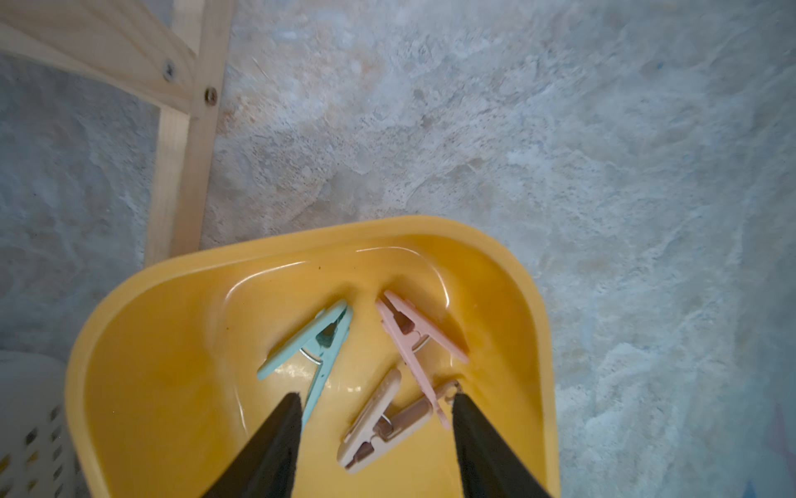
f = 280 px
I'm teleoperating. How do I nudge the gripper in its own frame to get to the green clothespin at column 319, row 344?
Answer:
3.4 cm left / 2.1 cm down / 4.9 cm forward.
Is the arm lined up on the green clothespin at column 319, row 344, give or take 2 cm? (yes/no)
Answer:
No.
